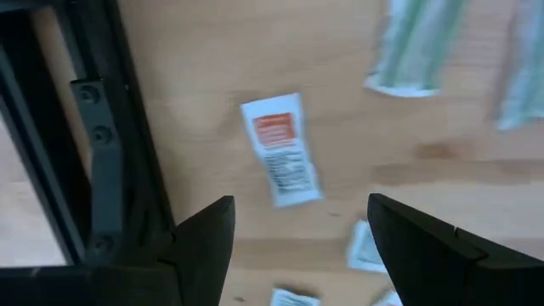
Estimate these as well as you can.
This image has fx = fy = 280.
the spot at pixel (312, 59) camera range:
0.13 meters.
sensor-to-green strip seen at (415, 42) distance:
0.12 meters.
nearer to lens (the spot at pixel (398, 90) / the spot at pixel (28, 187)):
The spot at pixel (398, 90).
